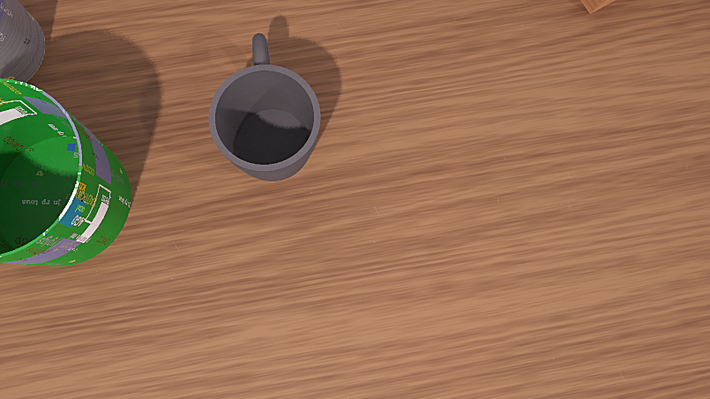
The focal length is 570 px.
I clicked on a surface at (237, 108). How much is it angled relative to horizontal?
82°.

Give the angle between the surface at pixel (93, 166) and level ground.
88°.

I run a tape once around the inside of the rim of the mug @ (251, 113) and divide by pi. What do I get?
66 mm.

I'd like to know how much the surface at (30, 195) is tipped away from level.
0°.

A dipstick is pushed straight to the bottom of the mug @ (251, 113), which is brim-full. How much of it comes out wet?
57 mm.

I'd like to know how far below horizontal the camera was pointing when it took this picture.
78°.

